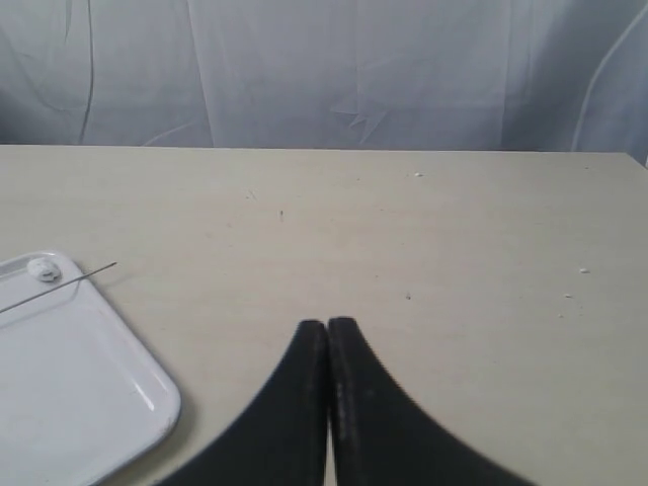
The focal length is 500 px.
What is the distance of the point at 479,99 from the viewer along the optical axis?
760mm

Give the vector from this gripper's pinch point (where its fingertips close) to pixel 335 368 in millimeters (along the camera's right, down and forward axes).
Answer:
(1, -6, -27)

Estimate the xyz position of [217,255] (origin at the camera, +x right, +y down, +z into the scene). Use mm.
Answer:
(-101, 32, 479)

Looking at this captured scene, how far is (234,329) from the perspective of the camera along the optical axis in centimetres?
39.2

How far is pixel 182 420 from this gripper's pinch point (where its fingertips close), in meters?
0.240

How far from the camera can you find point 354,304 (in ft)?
1.366

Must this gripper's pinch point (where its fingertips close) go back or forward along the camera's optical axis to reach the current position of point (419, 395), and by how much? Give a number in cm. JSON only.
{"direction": "forward", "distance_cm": 21.7}

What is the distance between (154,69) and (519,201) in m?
0.595

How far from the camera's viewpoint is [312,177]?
2.047 feet

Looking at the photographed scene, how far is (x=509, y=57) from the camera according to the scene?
0.724m

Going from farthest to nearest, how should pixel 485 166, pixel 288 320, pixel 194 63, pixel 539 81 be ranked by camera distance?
1. pixel 194 63
2. pixel 539 81
3. pixel 485 166
4. pixel 288 320

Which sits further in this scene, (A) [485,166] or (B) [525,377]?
(A) [485,166]

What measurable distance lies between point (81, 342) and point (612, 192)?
22.26 inches

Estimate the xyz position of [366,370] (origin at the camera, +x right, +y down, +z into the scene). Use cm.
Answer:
(0.8, 2.7, 9.0)

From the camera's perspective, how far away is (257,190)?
1.955 feet

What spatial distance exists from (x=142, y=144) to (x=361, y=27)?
43.2 cm

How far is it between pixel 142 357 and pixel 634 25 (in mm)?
735

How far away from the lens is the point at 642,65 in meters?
0.706

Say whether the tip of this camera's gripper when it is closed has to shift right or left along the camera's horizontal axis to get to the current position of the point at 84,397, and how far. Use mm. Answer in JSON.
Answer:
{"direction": "left", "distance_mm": 160}

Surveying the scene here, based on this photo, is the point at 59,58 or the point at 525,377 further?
the point at 59,58

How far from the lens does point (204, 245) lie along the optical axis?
494 mm

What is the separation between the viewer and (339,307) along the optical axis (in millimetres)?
413

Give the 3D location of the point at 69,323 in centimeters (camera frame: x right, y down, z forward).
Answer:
(-19.9, 8.0, 39.6)

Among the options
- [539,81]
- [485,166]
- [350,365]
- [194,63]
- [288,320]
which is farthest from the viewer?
[194,63]

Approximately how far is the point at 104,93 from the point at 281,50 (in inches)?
12.56

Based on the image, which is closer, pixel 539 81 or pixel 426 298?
pixel 426 298

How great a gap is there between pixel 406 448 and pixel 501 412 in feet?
0.962
